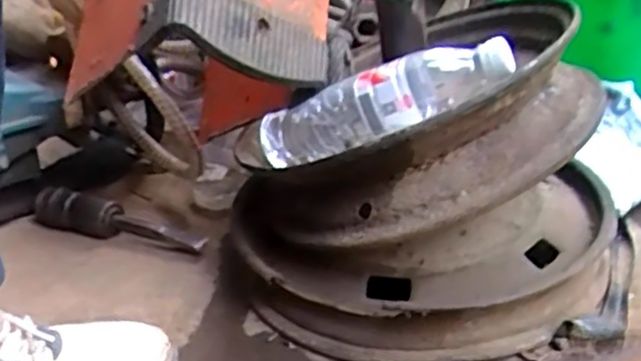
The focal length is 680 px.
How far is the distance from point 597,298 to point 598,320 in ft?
0.136

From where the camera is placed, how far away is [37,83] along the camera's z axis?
80.4cm

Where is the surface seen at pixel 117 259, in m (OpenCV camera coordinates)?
(-0.218, 0.085, 0.734)

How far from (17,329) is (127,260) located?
9.28 inches

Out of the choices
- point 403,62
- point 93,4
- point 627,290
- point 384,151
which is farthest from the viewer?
point 93,4

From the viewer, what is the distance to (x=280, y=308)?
1.968 ft

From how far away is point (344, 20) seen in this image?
2.270 ft

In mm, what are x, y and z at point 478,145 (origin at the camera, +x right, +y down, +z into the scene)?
(118, -26, 513)

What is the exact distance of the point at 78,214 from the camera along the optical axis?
781mm

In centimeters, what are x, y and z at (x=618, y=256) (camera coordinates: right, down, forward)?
(28.0, 7.2, 64.3)

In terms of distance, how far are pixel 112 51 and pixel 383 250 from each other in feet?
0.940

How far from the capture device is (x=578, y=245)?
0.601 metres

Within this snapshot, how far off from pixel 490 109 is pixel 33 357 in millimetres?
372

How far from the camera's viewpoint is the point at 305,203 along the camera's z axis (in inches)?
23.01

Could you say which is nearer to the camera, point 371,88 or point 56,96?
point 371,88

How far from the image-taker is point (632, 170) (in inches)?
27.63

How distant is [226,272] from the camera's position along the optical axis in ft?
2.224

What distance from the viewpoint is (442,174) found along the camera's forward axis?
0.516 metres

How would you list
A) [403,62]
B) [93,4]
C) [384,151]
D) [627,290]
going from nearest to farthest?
[384,151], [403,62], [627,290], [93,4]

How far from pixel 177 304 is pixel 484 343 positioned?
28.6 centimetres

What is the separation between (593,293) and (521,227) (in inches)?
3.21

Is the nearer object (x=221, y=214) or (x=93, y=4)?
(x=93, y=4)

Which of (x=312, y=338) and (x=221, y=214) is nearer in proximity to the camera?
(x=312, y=338)
